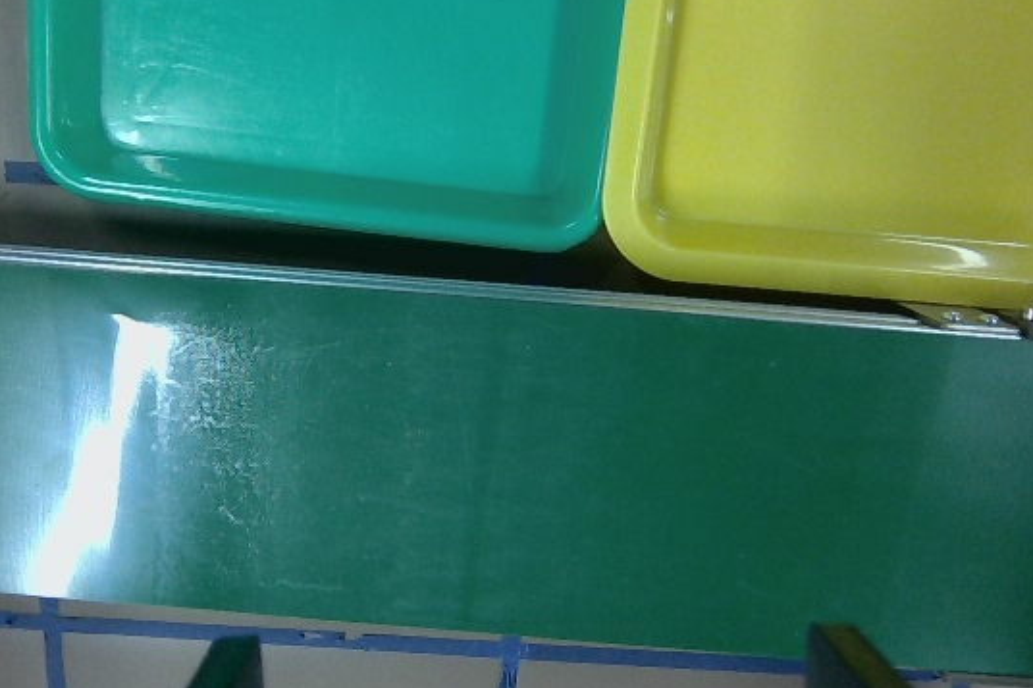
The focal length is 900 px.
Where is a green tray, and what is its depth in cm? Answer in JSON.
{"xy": [367, 49], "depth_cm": 39.1}
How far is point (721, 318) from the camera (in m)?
0.348
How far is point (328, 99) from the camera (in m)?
0.397
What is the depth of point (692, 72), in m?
0.388
